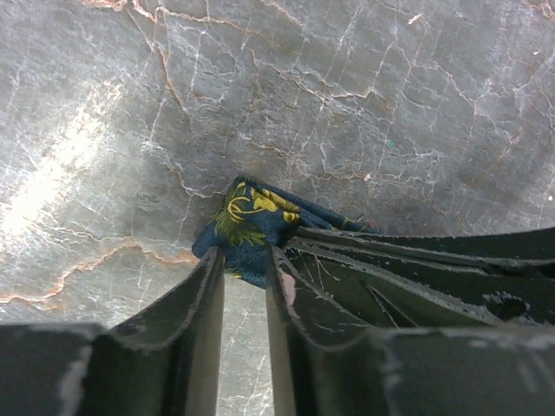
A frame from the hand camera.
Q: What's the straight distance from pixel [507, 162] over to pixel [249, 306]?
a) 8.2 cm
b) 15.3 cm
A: b
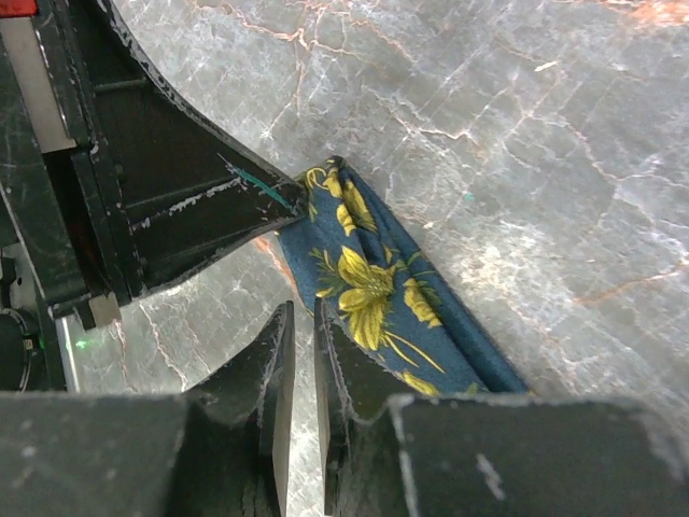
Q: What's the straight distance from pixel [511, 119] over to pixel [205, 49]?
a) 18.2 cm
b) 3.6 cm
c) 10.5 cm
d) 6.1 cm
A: a
